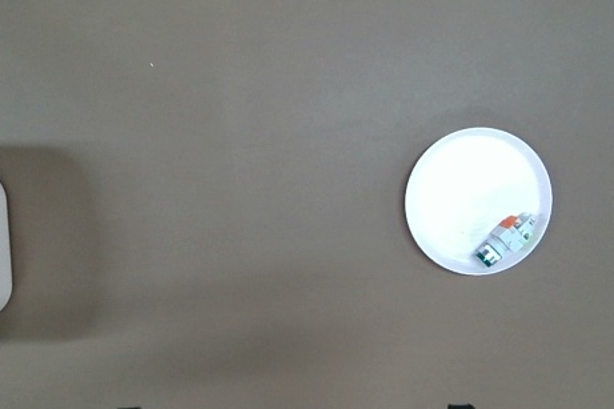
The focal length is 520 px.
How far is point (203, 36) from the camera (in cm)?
63.9
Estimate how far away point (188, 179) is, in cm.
65.7
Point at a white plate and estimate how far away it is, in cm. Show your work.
Location: (478, 176)
Edge pixels: (405, 201), (552, 201)
Span in the image = 552 − 405 = 147 px
Physical span ≈ 18.4 cm
Distance from the camera = focal length × physical span ÷ span in the image = 520 × 18.4 ÷ 147 = 65.1 cm
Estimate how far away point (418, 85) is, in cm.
64.5
